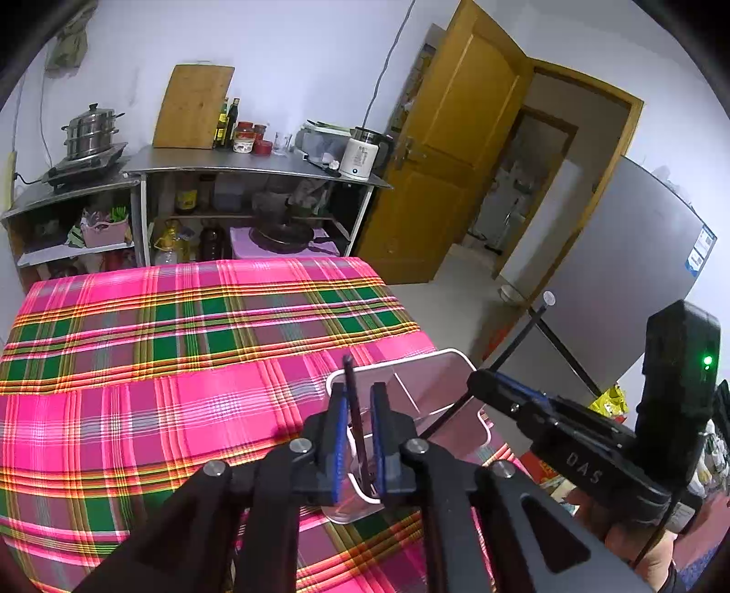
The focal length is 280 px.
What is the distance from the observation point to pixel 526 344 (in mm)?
1021

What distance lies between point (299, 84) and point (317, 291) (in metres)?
1.29

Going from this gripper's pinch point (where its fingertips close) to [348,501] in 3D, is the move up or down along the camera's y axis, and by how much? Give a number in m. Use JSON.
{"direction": "down", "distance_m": 0.108}

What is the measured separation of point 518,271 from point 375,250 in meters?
1.91

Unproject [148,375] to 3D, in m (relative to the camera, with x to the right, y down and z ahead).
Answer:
(-0.260, 0.069, 0.264)

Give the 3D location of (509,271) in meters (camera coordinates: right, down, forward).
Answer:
(1.625, -0.522, 2.763)

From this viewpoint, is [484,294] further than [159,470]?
Yes

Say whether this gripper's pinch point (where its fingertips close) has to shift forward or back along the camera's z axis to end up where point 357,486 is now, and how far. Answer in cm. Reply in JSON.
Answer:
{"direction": "forward", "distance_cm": 3.7}

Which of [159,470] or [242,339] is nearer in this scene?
[159,470]

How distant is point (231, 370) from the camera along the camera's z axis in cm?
31.9

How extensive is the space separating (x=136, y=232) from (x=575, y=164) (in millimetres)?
3323

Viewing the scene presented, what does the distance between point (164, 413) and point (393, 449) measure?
290mm

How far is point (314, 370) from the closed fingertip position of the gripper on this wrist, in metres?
0.25

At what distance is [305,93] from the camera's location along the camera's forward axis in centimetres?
109.0

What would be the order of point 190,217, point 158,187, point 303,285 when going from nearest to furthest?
point 303,285 → point 158,187 → point 190,217

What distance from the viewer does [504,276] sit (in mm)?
2827

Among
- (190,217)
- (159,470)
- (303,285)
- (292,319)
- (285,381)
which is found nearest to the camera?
(159,470)

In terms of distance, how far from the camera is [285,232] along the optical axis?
1.26 meters

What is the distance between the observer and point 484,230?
346.8 cm

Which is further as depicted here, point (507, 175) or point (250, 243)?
point (507, 175)

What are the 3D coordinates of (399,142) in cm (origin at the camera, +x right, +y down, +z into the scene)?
(18.7, -88.1, 119.3)

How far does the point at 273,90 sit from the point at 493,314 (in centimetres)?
230.6

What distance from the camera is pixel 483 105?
1.17 m

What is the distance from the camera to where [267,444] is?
0.880 feet

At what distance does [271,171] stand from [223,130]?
1.520 ft

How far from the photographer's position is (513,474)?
62 mm

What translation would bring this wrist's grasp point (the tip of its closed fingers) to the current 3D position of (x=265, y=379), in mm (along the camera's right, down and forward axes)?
(-119, 41, 198)
